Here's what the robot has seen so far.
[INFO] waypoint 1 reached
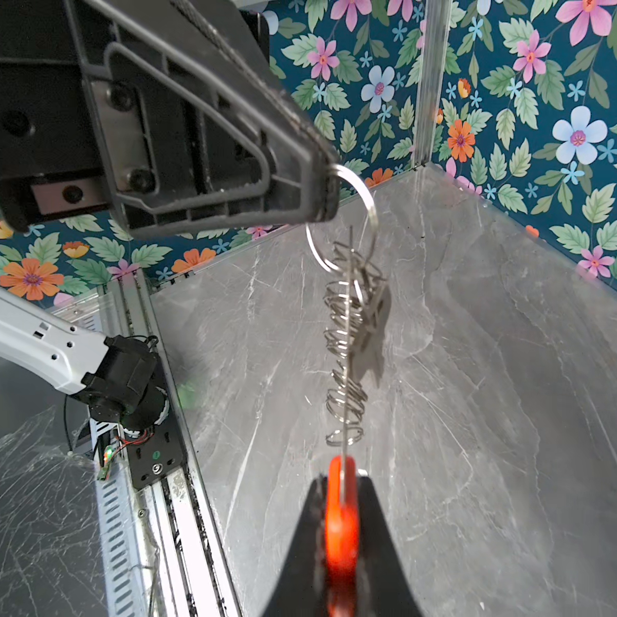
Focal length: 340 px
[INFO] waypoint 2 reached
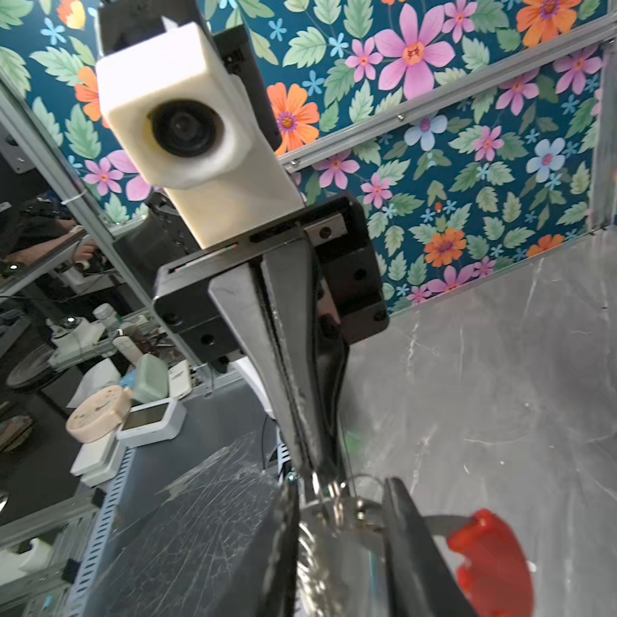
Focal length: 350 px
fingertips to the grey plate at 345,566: 1 inch
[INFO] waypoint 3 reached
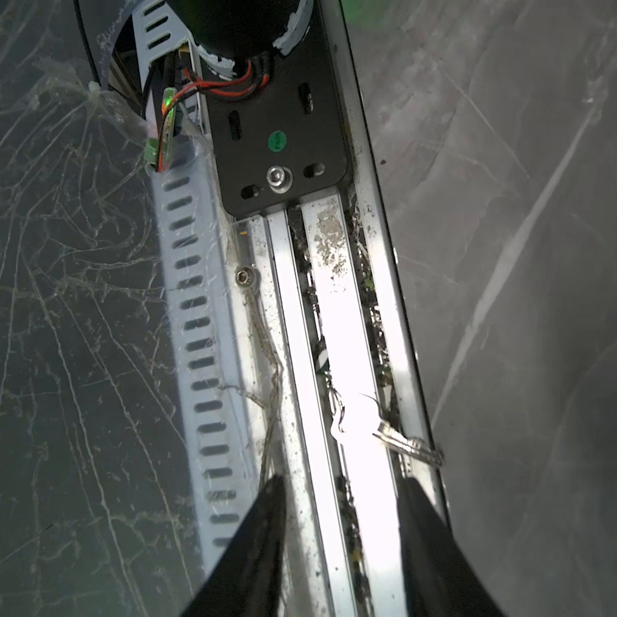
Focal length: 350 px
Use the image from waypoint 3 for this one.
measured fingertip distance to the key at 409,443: 3 inches
